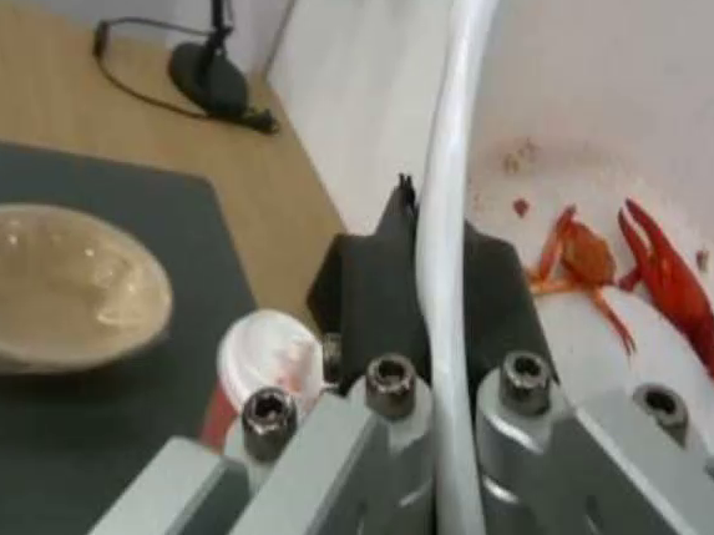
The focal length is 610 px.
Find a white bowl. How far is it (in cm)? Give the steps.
Location: (46, 289)
Edges: (39, 205), (43, 372)
Span in the image = √((43 − 39)² + (372 − 205)²) = 167 px
Actual span ≈ 15.0 cm
Depth = focal length × actual span ÷ span in the image = 610 × 15.0 ÷ 167 = 54.8 cm
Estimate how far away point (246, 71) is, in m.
1.243
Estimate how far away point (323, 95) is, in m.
1.113
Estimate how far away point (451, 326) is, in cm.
10.0
